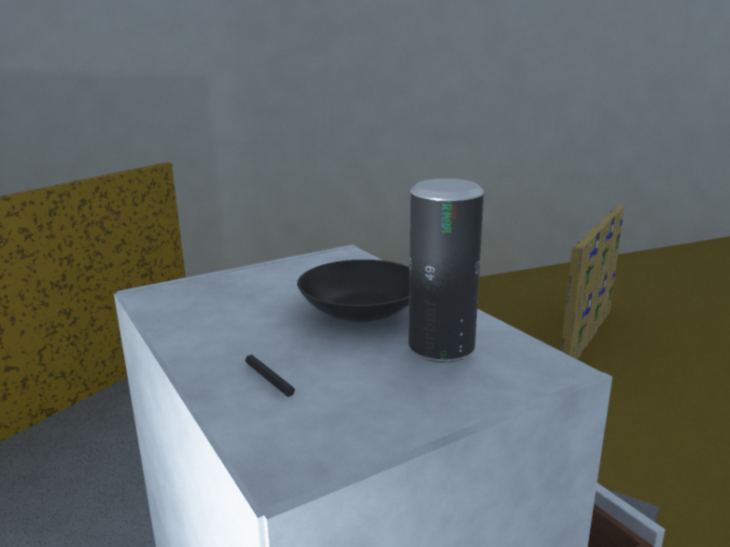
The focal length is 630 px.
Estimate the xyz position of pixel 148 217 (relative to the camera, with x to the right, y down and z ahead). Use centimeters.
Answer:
(-43.9, -11.3, 128.2)

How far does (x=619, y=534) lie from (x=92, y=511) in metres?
0.734

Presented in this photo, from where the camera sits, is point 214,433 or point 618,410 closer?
point 214,433

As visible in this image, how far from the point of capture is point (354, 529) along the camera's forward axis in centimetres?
36.6

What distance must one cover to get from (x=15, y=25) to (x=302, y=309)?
2404 millimetres

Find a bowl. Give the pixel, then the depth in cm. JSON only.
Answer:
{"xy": [357, 288], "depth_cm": 61.3}

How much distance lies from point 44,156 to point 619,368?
2.497 m

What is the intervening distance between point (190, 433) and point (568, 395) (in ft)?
0.864

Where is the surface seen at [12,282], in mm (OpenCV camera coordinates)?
(-597, 15, 1069)

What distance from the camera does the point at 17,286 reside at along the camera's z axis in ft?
3.533

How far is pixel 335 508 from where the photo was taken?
0.352 metres

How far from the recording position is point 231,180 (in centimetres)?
287.2

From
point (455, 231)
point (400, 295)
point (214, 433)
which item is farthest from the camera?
point (400, 295)

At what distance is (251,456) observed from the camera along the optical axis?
37.9cm

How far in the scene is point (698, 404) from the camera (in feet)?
7.585

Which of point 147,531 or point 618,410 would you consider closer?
point 147,531

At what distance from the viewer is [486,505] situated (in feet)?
1.401

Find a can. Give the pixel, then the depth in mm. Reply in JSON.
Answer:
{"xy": [444, 268], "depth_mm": 453}

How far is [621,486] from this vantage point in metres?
1.898
